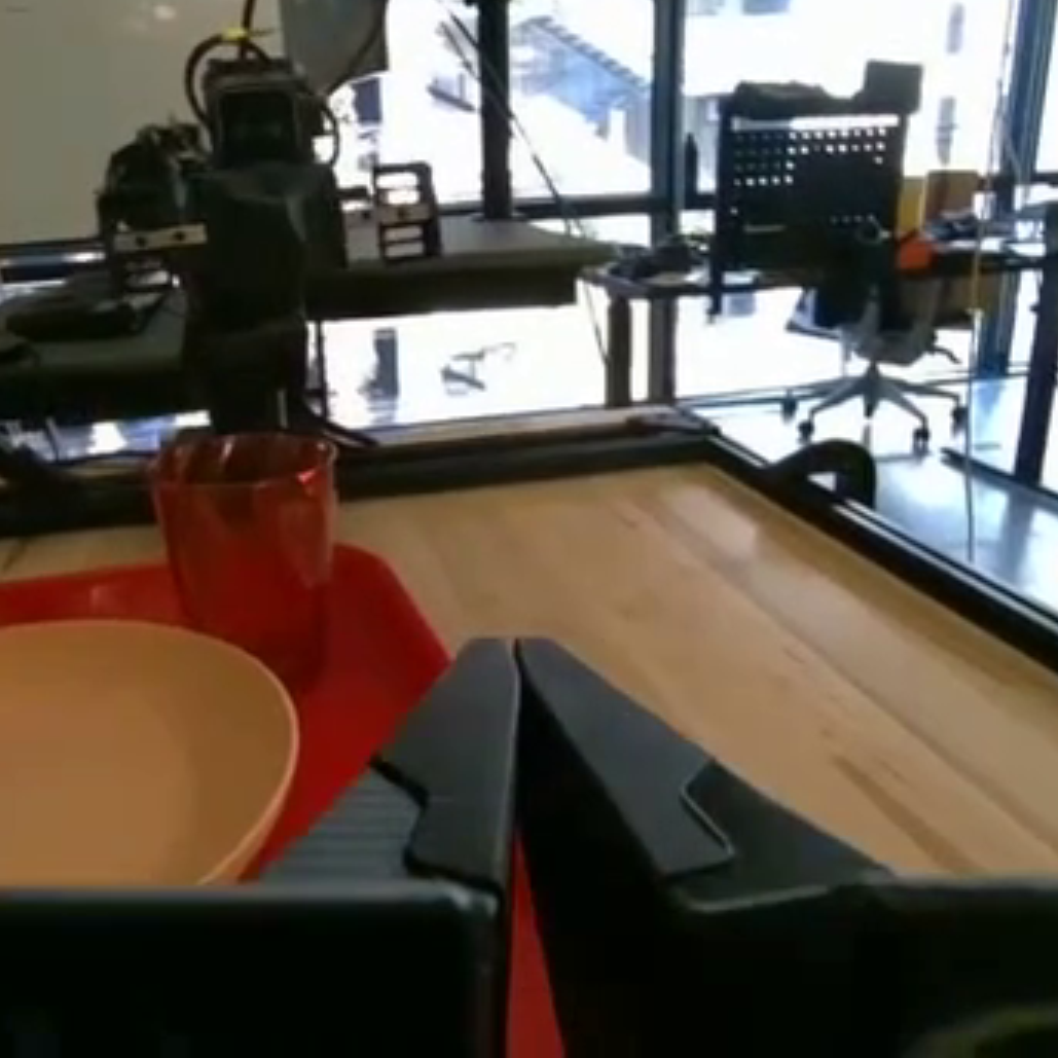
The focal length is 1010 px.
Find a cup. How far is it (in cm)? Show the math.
Position in the image: (245, 498)
Endpoints: (171, 561), (331, 561)
Span in the image = 331 - 171 = 160 px
Actual span ≈ 7.7 cm
Distance = focal length × actual span / span in the image = 1010 × 7.7 / 160 = 48.6 cm
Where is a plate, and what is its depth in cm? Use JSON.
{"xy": [53, 754], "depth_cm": 44.3}
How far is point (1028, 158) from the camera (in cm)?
371.0
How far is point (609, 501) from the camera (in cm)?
74.9
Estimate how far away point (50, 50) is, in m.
2.973
